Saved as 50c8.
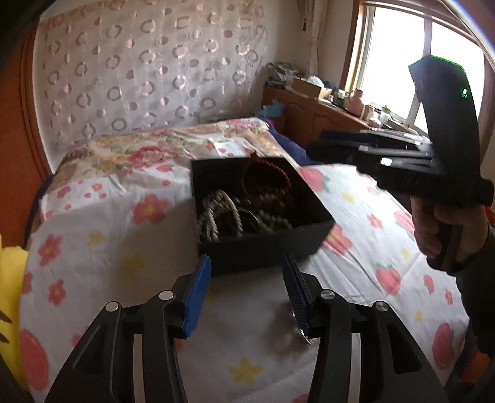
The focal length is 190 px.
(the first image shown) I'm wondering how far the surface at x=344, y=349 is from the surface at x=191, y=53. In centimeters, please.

200.4

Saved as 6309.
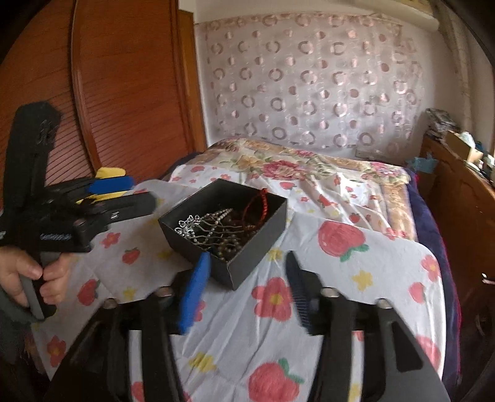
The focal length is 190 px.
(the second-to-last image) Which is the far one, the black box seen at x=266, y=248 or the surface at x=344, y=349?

black box seen at x=266, y=248

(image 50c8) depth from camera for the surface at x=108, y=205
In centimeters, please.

21.8

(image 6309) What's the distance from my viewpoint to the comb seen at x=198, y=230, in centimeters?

27.7

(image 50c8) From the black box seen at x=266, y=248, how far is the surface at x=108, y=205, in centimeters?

22.5

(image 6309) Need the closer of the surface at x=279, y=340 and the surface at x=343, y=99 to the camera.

surface at x=279, y=340

